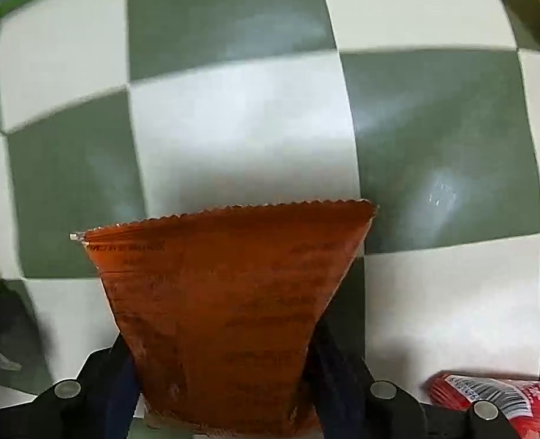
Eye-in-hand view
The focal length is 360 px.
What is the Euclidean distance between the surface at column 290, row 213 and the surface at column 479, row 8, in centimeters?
12 cm
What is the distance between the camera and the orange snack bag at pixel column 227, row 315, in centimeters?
9 cm
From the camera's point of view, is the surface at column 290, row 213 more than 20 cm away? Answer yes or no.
no
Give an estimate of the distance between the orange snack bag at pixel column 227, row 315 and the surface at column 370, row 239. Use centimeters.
6 cm
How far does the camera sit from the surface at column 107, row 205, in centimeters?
14 cm
